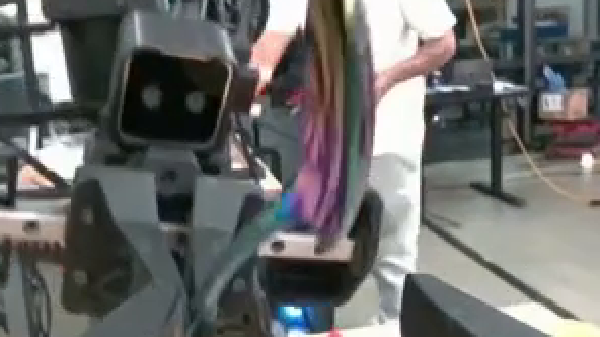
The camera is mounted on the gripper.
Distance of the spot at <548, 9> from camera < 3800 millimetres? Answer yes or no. No
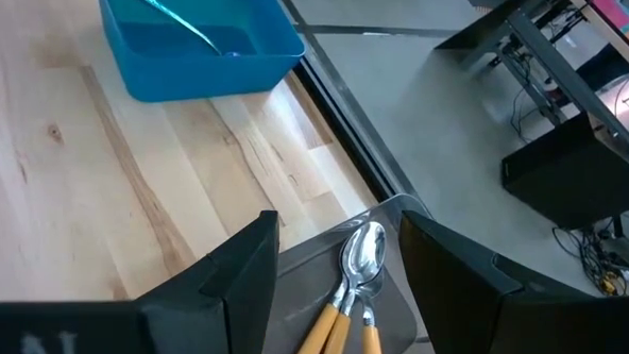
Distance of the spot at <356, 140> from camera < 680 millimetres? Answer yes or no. Yes
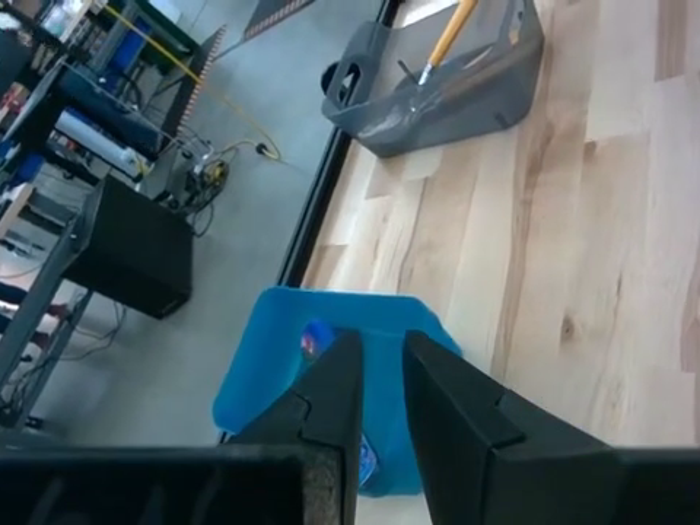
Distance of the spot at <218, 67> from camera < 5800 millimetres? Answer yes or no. Yes
